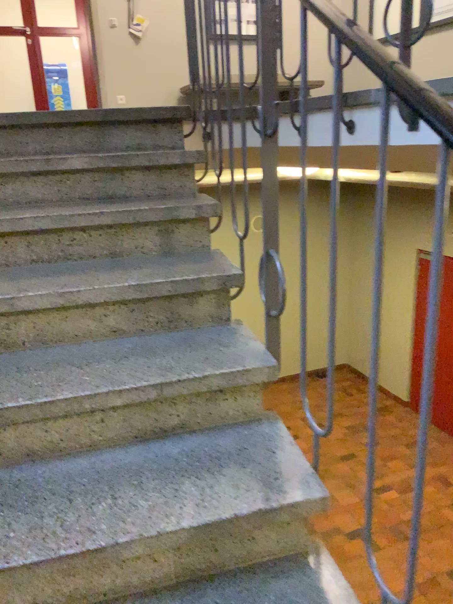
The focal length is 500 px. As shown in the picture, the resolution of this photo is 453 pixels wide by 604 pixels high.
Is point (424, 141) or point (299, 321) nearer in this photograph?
point (299, 321)

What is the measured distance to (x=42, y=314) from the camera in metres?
1.42

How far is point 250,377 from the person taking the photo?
4.14 ft

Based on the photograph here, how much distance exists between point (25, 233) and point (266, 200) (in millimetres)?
858

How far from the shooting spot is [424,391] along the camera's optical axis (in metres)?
0.73

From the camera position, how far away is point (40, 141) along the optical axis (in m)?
2.04

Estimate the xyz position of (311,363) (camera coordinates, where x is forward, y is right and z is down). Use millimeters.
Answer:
(1498, 257, 203)

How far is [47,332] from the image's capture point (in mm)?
1432

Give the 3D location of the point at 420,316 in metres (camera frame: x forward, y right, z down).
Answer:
(0.70, 0.27, 0.03)

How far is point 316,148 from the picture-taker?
6.69 ft

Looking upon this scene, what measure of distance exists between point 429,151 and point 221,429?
112 centimetres

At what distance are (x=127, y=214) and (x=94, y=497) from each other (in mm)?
939

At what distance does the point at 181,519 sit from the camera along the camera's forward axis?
0.98 meters

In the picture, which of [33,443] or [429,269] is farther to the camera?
[33,443]

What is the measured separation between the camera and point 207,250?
1731 millimetres

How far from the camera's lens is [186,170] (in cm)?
199

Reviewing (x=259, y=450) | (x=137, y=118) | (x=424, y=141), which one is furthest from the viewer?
(x=137, y=118)

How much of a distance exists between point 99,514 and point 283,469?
399 millimetres

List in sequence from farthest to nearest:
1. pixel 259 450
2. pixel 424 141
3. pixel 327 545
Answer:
pixel 424 141, pixel 259 450, pixel 327 545

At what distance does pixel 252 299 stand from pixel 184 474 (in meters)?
0.61

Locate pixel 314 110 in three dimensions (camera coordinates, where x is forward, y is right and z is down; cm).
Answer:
(198, 35, -73)

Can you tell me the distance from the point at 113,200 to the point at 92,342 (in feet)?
2.19

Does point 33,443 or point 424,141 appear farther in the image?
point 424,141
